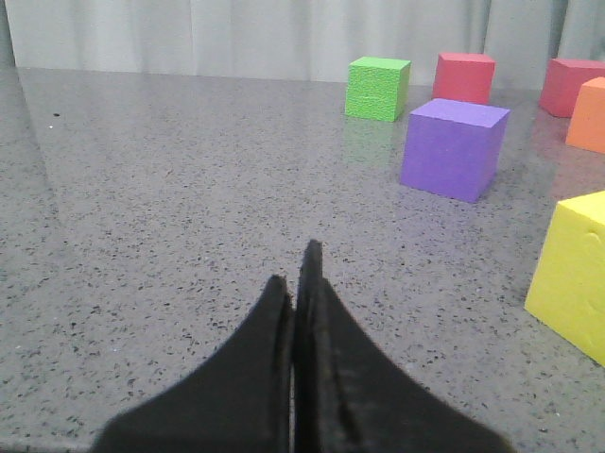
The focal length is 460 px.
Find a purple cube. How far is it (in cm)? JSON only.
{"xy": [455, 136], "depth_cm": 33.7}
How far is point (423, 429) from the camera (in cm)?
5.8
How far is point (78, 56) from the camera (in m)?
0.74
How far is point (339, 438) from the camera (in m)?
0.06
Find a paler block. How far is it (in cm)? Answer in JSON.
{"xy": [565, 296], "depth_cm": 21.6}
